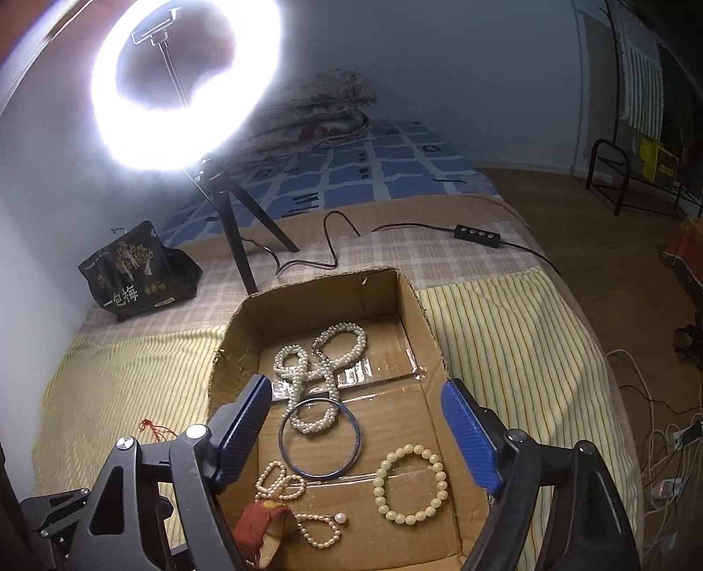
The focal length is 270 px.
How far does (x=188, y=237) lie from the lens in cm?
59.3

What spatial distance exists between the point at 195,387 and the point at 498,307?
1.165 feet

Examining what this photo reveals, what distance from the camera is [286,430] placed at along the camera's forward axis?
0.217 m

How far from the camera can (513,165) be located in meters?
1.350

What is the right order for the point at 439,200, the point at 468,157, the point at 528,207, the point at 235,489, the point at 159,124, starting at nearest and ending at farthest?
the point at 235,489 → the point at 159,124 → the point at 439,200 → the point at 528,207 → the point at 468,157

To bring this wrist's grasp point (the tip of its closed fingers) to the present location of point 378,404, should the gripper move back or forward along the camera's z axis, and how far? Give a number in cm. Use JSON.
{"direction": "forward", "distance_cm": 9.3}

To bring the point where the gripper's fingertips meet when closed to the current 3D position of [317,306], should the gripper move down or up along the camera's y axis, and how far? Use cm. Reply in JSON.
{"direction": "up", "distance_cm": 3.6}

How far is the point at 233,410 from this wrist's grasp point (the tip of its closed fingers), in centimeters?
6.2

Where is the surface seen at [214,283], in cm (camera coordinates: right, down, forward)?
(-22.9, -3.7, 40.3)

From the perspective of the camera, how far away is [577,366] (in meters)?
0.194

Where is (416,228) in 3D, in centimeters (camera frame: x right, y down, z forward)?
(9.8, -11.9, 40.0)

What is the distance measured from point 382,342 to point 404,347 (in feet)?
0.076

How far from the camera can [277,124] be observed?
0.837 metres

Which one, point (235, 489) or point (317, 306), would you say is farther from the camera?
point (317, 306)

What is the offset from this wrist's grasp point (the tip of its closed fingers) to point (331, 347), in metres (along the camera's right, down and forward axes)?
(-0.024, 0.006, 0.140)

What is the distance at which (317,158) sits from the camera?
2.740 feet

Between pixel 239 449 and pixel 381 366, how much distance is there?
0.593ft

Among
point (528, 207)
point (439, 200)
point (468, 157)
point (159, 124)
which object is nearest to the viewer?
point (159, 124)

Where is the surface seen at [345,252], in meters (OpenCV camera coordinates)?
(-0.012, -0.076, 0.388)

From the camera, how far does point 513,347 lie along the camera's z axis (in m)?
0.230

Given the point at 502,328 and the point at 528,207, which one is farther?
the point at 528,207

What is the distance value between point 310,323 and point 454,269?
0.191 m

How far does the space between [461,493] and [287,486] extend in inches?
5.32

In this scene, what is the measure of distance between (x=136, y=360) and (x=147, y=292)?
12.0 cm

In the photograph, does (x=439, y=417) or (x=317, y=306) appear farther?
(x=317, y=306)

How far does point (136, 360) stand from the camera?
1.001ft

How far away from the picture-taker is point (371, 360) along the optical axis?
0.823ft
